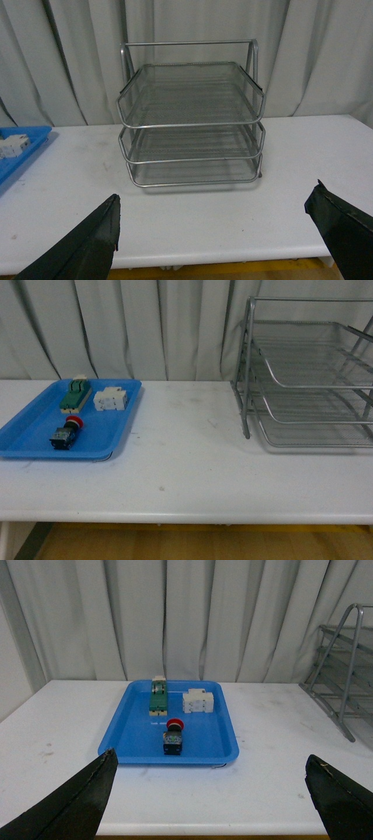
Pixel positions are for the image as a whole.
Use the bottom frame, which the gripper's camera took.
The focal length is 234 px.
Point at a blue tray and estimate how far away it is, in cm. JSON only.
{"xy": [134, 741], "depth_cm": 49.7}
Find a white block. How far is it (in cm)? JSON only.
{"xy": [198, 702], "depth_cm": 58.6}
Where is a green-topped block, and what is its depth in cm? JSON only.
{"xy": [158, 696], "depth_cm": 60.1}
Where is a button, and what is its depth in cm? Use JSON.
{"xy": [174, 737], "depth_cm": 46.5}
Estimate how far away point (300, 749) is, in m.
0.49
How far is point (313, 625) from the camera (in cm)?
62.3
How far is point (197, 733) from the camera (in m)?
0.52
